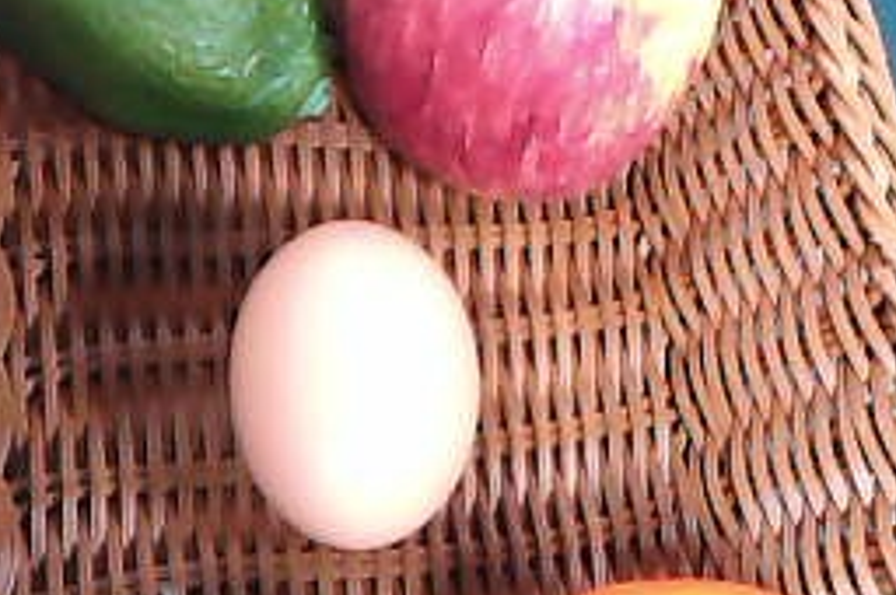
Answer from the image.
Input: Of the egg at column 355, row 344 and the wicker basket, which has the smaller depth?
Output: egg
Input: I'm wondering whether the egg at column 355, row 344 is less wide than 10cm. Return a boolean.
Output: true
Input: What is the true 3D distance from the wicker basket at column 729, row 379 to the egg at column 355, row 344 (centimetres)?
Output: 8.4
